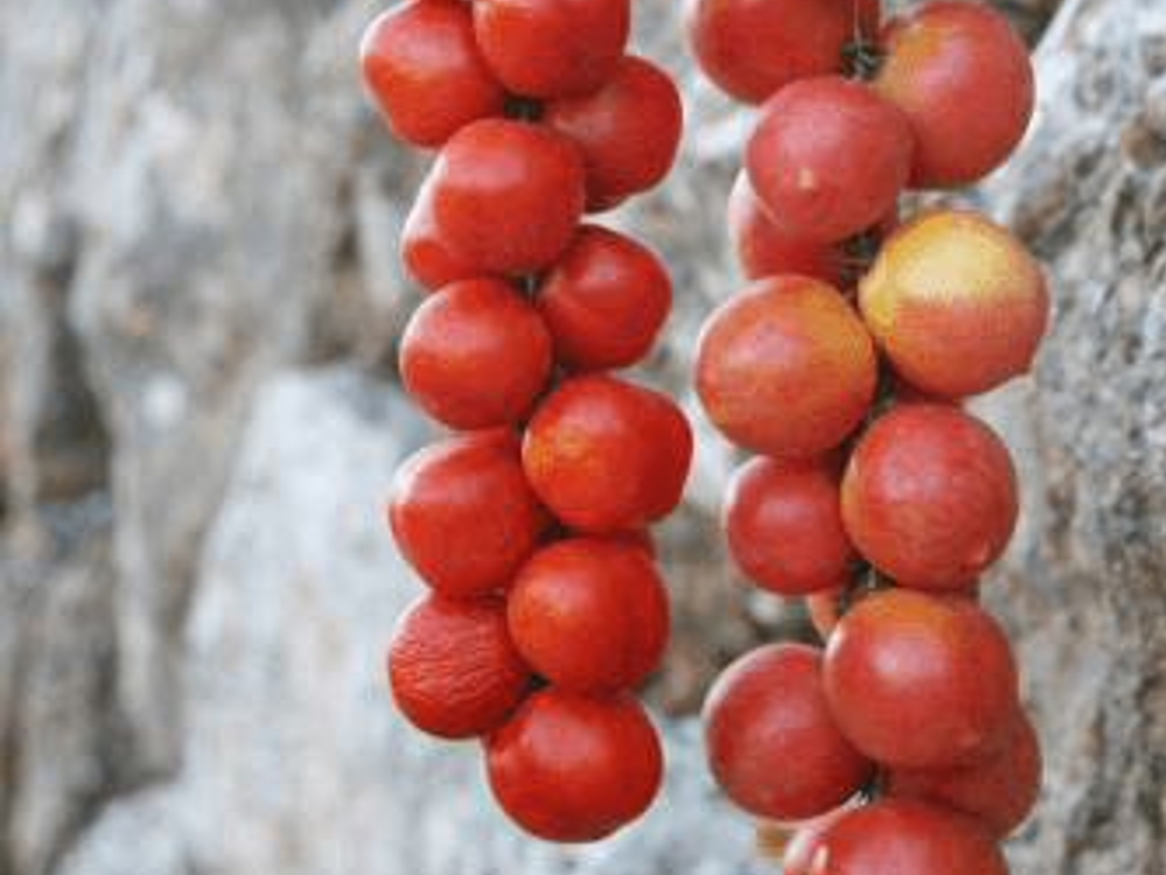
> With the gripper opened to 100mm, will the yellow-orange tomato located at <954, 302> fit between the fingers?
Yep
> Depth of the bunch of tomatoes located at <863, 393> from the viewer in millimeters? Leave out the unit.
760
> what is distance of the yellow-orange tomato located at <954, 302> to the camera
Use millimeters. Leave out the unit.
752
